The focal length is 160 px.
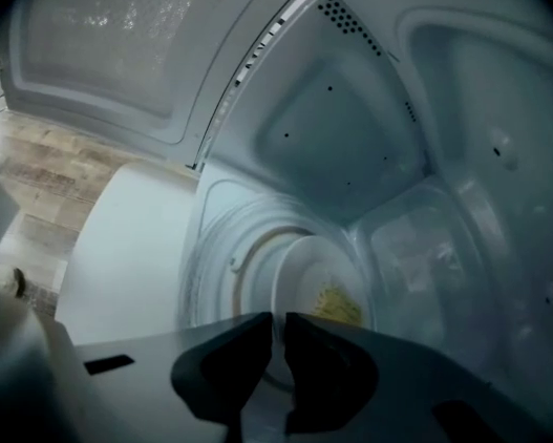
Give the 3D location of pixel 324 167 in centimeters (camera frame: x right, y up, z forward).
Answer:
(6.0, 6.8, 18.9)

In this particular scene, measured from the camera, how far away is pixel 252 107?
11.9 cm

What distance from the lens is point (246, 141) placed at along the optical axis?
0.483 feet

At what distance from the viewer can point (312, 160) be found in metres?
0.180

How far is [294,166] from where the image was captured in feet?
0.608

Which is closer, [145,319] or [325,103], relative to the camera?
[145,319]

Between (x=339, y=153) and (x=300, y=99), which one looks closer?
(x=300, y=99)

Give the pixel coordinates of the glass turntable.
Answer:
[219,268]

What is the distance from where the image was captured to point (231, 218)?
144mm

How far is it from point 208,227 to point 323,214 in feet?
0.577

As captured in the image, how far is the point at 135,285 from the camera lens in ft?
0.340

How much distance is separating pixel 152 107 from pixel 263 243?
0.175m

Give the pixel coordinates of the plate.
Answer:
(311, 276)

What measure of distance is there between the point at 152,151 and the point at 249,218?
0.139 m

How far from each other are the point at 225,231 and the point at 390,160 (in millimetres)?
216

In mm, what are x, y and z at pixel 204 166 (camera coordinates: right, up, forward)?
(-84, 64, 171)

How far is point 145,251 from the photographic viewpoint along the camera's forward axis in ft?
0.395

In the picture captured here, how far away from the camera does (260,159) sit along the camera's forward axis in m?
0.169

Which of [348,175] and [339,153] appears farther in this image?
[348,175]
